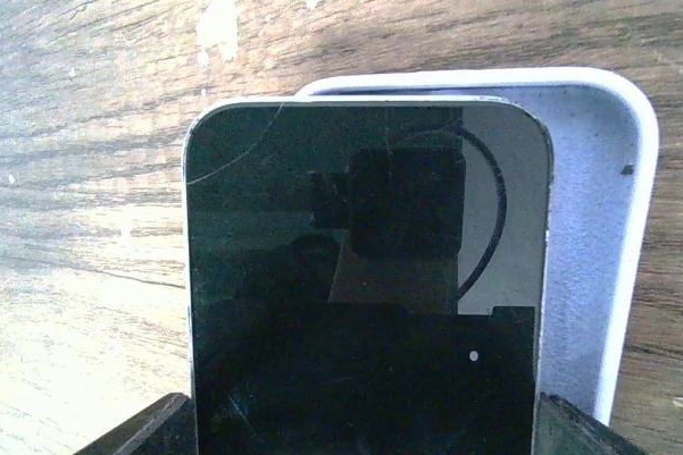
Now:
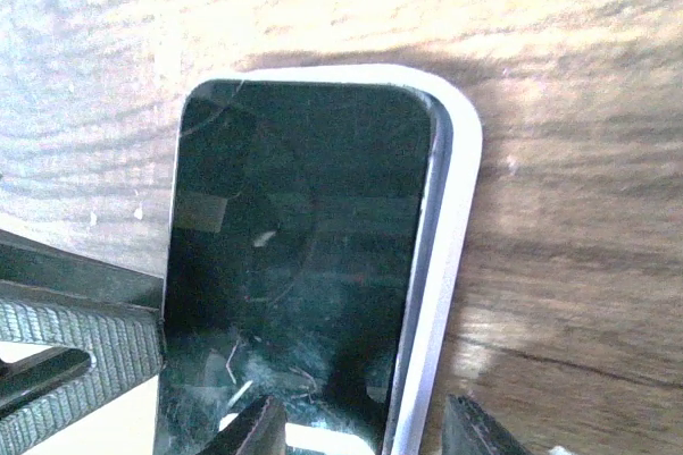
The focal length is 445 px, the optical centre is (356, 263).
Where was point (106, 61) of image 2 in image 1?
[120, 36]
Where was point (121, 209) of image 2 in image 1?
[164, 219]
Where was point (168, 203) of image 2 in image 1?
hidden
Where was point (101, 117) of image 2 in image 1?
[122, 107]
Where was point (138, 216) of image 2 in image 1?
hidden
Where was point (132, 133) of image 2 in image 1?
[171, 125]
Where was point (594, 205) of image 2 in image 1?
out of view
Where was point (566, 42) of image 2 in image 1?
out of view
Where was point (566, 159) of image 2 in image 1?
out of view
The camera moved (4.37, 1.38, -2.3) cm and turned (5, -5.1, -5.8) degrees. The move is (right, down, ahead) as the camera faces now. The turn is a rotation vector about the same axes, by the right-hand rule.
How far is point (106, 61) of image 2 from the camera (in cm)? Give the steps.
In image 1: (120, 36)
Lens distortion: small
With the camera's turn undone = (120, 36) rotated by (-5, 5.1, 5.8) degrees = (197, 72)
Parallax in x = 197 - 106 = 91 px
Pixels from centre = 197 - 356 = -159 px
Depth = (focal length × move right - pixels from centre × move ahead) / parallax = (445 × 4.37 - (-159) × (-2.3)) / 91 = (1944.65 - 365.7) / 91 = 1578.95 / 91 = 17.4 cm
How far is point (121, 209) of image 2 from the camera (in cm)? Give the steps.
In image 1: (164, 219)
Lens distortion: small
With the camera's turn undone = (164, 219) rotated by (-5, 5.1, 5.8) degrees = (214, 242)
Parallax in x = 214 - 121 = 93 px
Pixels from centre = 214 - 356 = -142 px
Depth = (focal length × move right - pixels from centre × move ahead) / parallax = (445 × 4.37 - (-142) × (-2.3)) / 93 = (1944.65 - 326.6) / 93 = 1618.05 / 93 = 17.4 cm
